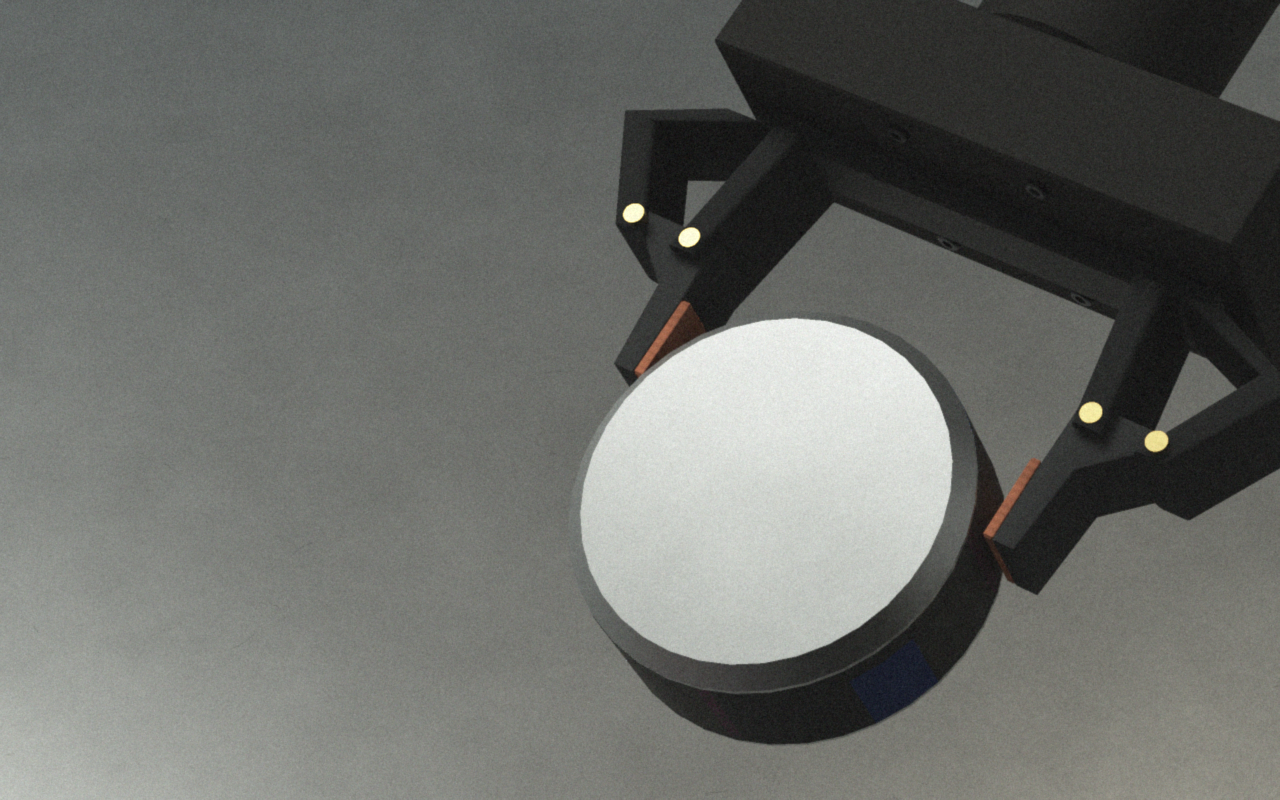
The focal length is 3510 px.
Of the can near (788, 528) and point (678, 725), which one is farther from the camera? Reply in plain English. Measured from the camera, the farther of point (678, 725) and the can near (788, 528) is point (678, 725).
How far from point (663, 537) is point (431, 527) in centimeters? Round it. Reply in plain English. Point (431, 527) and point (663, 537) are 43 cm apart.
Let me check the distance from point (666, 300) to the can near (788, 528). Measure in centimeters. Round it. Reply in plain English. The vector from point (666, 300) to the can near (788, 528) has a length of 7 cm.
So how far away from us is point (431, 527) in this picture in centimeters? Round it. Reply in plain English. From the viewpoint of this photo, point (431, 527) is 112 cm away.
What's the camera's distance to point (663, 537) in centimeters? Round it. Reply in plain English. From the lens, point (663, 537) is about 70 cm away.
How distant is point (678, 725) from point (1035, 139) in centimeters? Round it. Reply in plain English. The Euclidean distance from point (1035, 139) to point (678, 725) measures 40 cm.
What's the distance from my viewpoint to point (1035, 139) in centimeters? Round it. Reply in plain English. Point (1035, 139) has a depth from the camera of 70 cm.
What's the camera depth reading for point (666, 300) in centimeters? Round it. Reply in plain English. From the lens, point (666, 300) is about 73 cm away.
